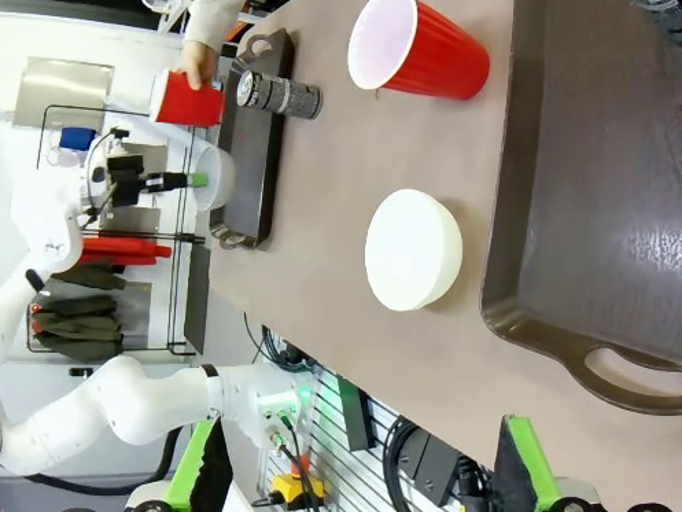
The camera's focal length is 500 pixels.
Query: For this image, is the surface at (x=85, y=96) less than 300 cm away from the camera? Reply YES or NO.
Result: NO
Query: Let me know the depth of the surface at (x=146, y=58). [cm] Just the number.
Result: 464.1
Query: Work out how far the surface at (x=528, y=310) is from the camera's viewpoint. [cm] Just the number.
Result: 37.9
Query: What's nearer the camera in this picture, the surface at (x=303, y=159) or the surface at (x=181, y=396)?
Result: surface at (x=303, y=159)
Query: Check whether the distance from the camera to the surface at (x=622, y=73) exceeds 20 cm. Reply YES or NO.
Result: YES
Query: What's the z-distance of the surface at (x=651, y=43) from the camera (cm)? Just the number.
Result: 28.7
